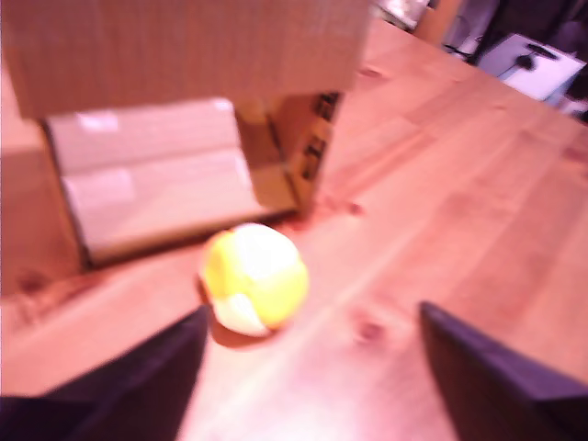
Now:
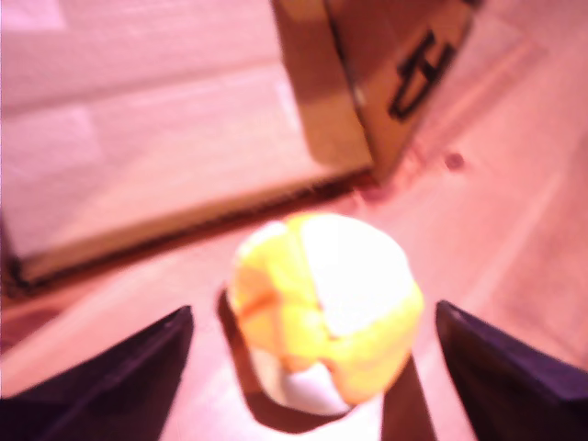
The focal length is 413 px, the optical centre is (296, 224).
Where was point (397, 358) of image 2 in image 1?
[291, 301]
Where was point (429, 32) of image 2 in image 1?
[313, 134]
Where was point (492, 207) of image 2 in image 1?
[375, 236]
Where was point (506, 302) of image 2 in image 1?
[374, 289]
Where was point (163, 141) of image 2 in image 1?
[169, 189]
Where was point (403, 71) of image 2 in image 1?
[305, 153]
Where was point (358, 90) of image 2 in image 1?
[286, 163]
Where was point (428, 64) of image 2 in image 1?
[316, 150]
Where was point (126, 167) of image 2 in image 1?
[147, 203]
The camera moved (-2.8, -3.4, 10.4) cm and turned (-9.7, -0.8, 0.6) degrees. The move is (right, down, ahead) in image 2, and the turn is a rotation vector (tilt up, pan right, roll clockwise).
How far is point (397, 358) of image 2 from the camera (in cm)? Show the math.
Match in image 1: (291, 301)
Lens distortion: small
With the camera's turn undone = (291, 301) rotated by (9.7, 0.8, -0.6) degrees = (297, 230)
Shift in y = 230 - 358 = -128 px
Pixels from centre = 230 - 224 = 6 px
Depth = (focal length · move down - pixels from centre · move ahead) / shift = (413 · (-3.4) - 6 · 10.4) / (-128) = (-1404.2 - 62.4) / (-128) = -1466.6 / (-128) = 11.5 cm
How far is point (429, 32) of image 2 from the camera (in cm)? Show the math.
Match in image 1: (313, 134)
Lens distortion: small
With the camera's turn undone = (313, 134) rotated by (9.7, 0.8, -0.6) degrees = (318, 57)
Shift in x = 318 - 429 = -111 px
Pixels from centre = 318 - 296 = 22 px
Depth = (focal length · move right - pixels from centre · move ahead) / shift = (413 · (-2.8) - 22 · 10.4) / (-111) = (-1156.4 - 228.8) / (-111) = -1385.2 / (-111) = 12.5 cm
